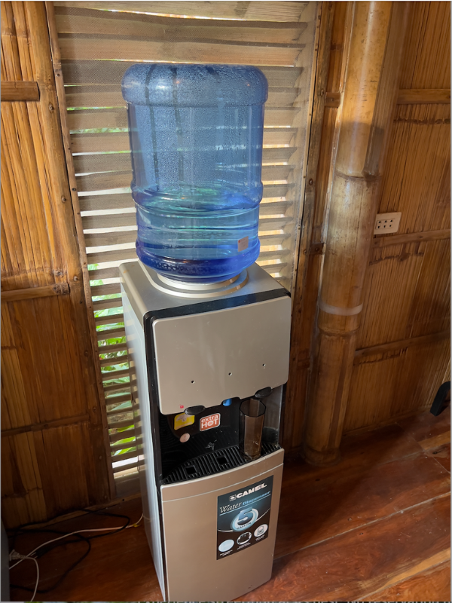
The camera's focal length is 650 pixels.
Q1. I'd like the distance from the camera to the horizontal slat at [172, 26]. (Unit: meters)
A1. The range from the camera to the horizontal slat at [172, 26] is 1.364 m.

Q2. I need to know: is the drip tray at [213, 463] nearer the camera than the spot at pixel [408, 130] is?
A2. Yes

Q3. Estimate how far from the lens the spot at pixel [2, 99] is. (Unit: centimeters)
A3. Looking through the camera, the spot at pixel [2, 99] is about 131.5 cm away.

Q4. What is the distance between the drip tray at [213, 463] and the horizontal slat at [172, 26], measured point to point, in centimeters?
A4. Going straight from the drip tray at [213, 463] to the horizontal slat at [172, 26] covers 93.2 cm.

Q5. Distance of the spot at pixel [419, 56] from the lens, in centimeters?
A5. From where the picture was taken, the spot at pixel [419, 56] is about 159.8 cm away.

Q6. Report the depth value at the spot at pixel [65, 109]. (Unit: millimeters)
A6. The distance between the lens and the spot at pixel [65, 109] is 1354 mm.

